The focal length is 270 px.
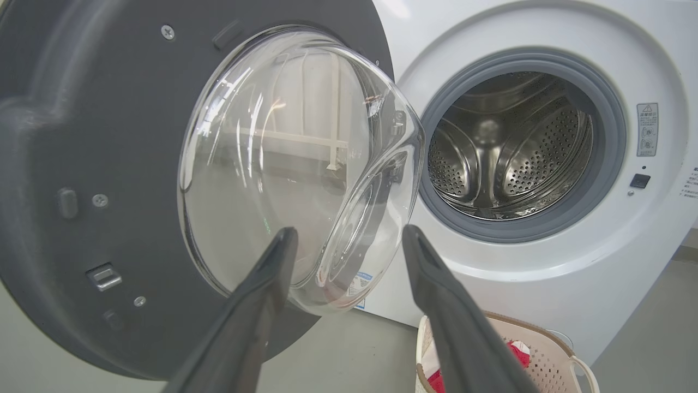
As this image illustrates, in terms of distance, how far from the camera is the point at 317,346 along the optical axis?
2.046 ft

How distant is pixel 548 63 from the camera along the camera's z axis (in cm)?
39.2

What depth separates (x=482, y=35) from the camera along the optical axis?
41.1 cm

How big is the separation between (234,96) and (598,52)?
499 millimetres

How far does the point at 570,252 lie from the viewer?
490 mm

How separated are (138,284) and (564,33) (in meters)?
0.578

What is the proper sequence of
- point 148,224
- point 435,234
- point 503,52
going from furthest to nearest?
point 435,234
point 503,52
point 148,224

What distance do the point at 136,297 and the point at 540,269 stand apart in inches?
25.30

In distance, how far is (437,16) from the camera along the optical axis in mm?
416

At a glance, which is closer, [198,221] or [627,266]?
[198,221]

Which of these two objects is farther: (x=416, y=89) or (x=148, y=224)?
(x=416, y=89)

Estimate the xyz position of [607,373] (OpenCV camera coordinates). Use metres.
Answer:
(0.667, 0.427, 0.644)

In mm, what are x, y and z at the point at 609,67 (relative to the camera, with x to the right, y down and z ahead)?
(377, -207, 362)

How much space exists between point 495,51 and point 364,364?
667 millimetres

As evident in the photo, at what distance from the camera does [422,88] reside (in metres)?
0.474

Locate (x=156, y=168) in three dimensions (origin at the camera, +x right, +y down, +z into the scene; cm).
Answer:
(-11.3, -2.4, 15.1)

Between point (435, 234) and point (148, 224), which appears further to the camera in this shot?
point (435, 234)

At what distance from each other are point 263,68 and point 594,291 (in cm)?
65.4

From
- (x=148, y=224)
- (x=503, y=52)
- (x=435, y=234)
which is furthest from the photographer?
(x=435, y=234)

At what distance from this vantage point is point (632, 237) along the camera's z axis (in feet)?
1.417

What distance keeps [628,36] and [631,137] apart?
0.147m

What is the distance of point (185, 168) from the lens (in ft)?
0.536

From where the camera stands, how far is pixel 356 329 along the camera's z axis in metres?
0.676
